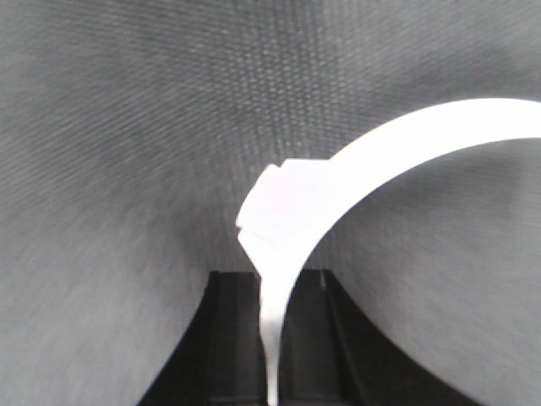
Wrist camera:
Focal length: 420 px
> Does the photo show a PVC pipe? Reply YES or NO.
YES.
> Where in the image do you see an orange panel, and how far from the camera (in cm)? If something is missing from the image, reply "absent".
absent
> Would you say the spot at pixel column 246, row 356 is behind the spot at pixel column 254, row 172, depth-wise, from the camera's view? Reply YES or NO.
NO.
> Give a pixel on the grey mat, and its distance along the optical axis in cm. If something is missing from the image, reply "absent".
column 102, row 128, 11 centimetres
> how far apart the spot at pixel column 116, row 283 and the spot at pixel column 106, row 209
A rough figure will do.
2 centimetres.
